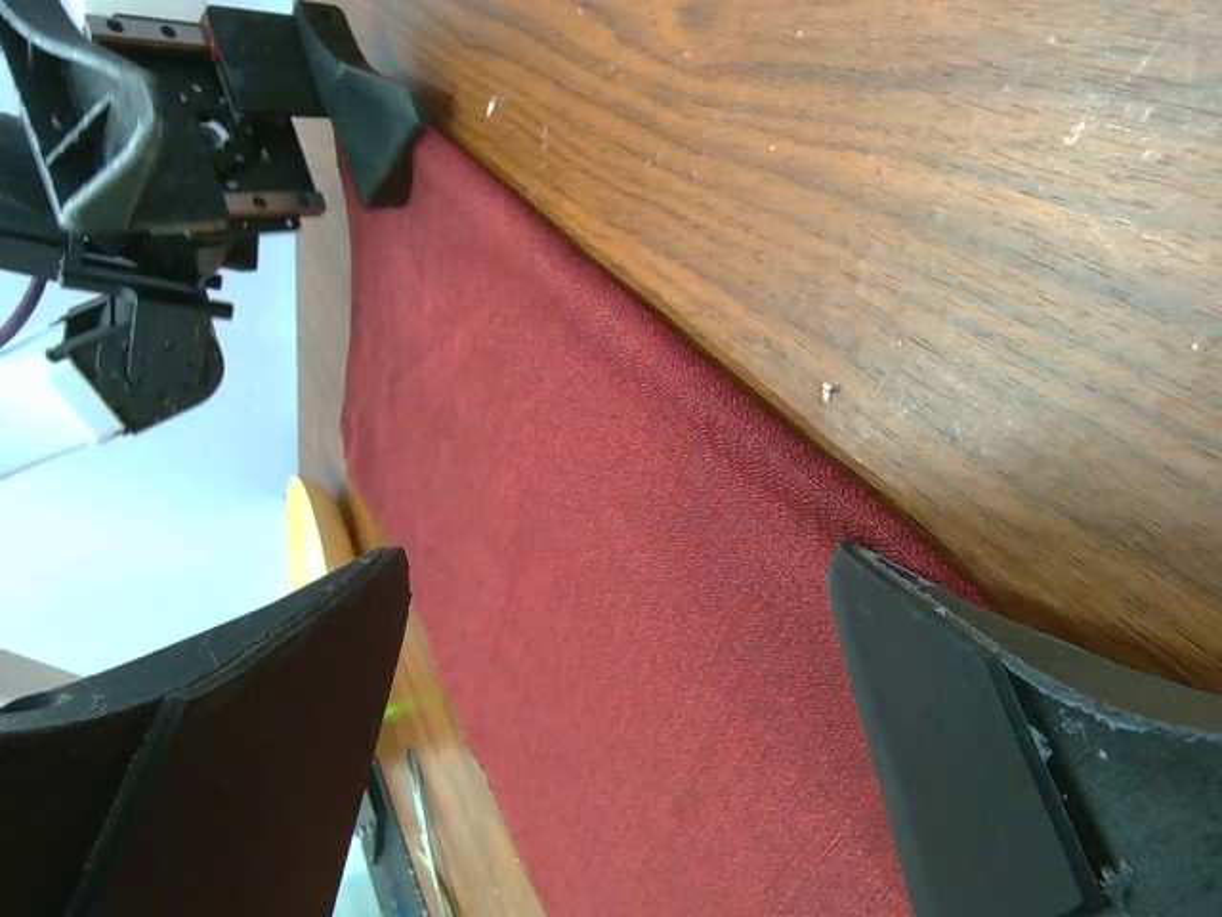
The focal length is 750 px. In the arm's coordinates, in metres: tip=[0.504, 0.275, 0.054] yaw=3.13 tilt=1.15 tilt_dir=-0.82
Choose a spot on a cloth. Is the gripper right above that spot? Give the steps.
Cloth: at (621, 530)
Going straight down, the gripper lands at: (758, 535)
Error right in the picture ≈ -0.059 m
Error up in the picture ≈ -0.012 m
Picture right, in the arm's axes = (cos(yaw), sin(yaw)) = (cos(3.13), sin(3.13)) = (-1.000, 0.012)
Picture up, in the arm's axes = (-sin(yaw), cos(yaw)) = (-0.012, -1.000)
Move = error right × picture right + error up × picture up = -0.059 × (-1.000, 0.012) + (-0.012) × (-0.012, -1.000) = (0.059, 0.011) m
New position = tip + move = (0.504, 0.275) + (0.059, 0.011) = (0.563, 0.286) m
Distance to move = √(0.059² + 0.011²) = 0.060 m
Lined up (within 0.02 m)? 0.060 ≥ 0.02, so no
